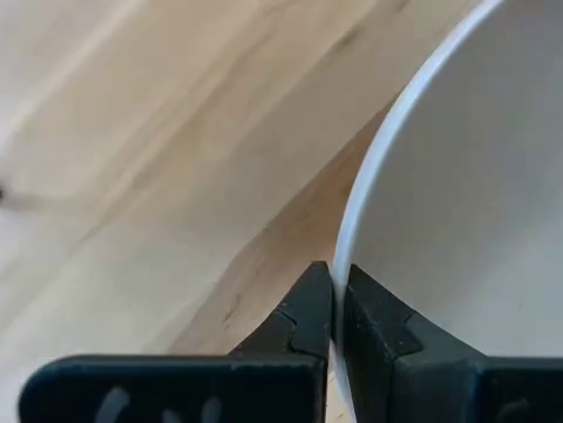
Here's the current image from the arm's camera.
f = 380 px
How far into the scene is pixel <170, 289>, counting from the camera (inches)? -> 9
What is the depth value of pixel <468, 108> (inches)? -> 4
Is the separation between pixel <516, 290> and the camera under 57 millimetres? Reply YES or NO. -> NO.
